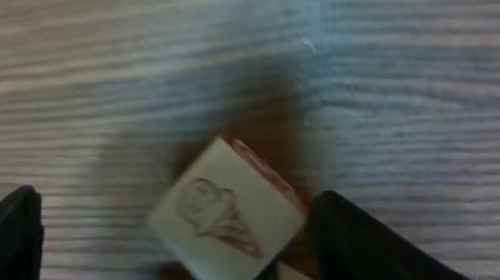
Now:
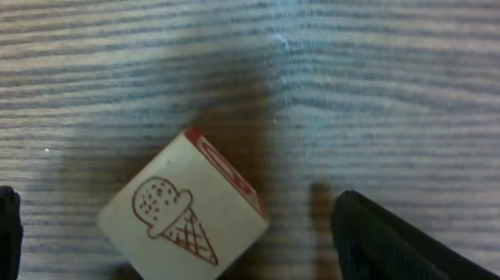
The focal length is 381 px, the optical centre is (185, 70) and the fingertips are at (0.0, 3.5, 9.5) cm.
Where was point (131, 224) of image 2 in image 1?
[178, 224]
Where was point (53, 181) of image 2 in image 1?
[100, 186]
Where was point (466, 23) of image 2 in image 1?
[493, 19]
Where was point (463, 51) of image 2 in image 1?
[491, 47]
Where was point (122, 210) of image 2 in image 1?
[169, 211]
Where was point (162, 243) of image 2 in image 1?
[208, 240]
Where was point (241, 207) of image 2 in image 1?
[280, 203]
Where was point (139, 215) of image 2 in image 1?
[185, 215]
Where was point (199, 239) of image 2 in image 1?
[243, 235]
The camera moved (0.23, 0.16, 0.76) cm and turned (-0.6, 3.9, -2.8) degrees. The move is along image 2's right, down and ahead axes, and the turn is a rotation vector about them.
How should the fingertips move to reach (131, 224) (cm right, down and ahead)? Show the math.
In image 1: (178, 224)
Lens distortion: small
With the camera's turn undone = (178, 224) rotated by (0.6, -3.9, 2.8) degrees = (145, 219)
Shift in x = 145 - 131 = 14 px
Pixels from centre = 145 - 185 = -40 px
Depth = (focal length × move right - pixels from centre × move ahead) / shift = (381 × 0.23 - (-40) × 0.76) / 14 = (87.63 - (-30.4)) / 14 = 118.03 / 14 = 8.4 cm
Right of the camera = (x - centre x) × depth / focal length = (131 - 185) × 8.4 / 381 = -1.2 cm
Down from the camera = (y - centre y) × depth / focal length = (224 - 70) × 8.4 / 381 = 3.4 cm
From the fingertips = (right, down, depth) - fingertips = (-1.2, 3.4, 8.4) - (0.0, 3.5, 9.5) = (-1.2, -0.1, -1.1) cm
Is that point where the fingertips would close? yes
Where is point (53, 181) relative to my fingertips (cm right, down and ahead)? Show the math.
In image 1: (100, 186)
Lens distortion: small, but the parallax is too slight for a reliable depth
Depth ≈ 12.2 cm
Right of the camera = (x - centre x) × depth / focal length = (53 - 185) × 12.2 / 381 = -4.2 cm
Down from the camera = (y - centre y) × depth / focal length = (181 - 70) × 12.2 / 381 = 3.6 cm
From the fingertips = (right, down, depth) - fingertips = (-4.2, 3.6, 12.2) - (0.0, 3.5, 9.5) = (-4.2, 0.1, 2.7) cm
Is that point where the fingertips would close? no
